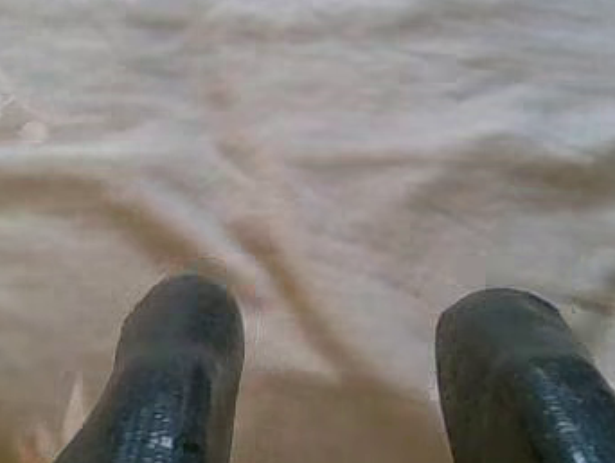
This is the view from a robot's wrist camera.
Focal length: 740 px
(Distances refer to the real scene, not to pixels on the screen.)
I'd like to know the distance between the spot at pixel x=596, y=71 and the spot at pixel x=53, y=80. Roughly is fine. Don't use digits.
Twenty-two centimetres
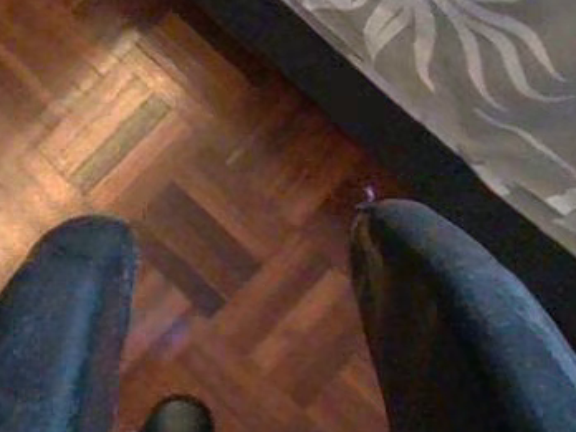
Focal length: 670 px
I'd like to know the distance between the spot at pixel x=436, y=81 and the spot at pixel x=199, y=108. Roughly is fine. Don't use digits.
Twenty-nine centimetres
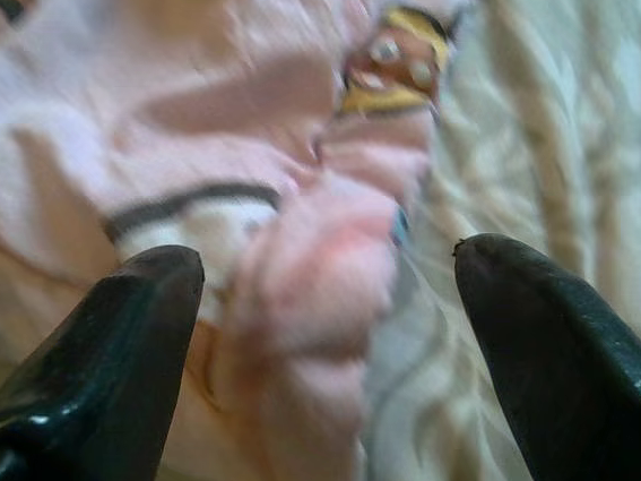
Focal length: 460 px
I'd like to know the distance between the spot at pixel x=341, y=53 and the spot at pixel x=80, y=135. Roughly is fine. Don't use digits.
Eleven centimetres
